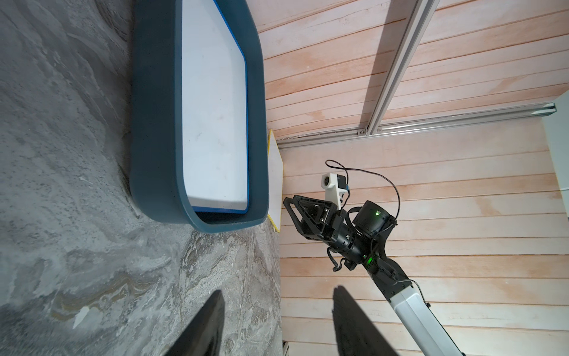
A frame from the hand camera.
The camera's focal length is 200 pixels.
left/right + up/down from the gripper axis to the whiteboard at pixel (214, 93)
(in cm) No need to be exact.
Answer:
It's 10 centimeters to the left and 6 centimeters up.
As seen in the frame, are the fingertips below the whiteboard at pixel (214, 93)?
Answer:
Yes.
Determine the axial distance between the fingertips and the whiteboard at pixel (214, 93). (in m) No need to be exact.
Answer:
About 0.27 meters along the axis.
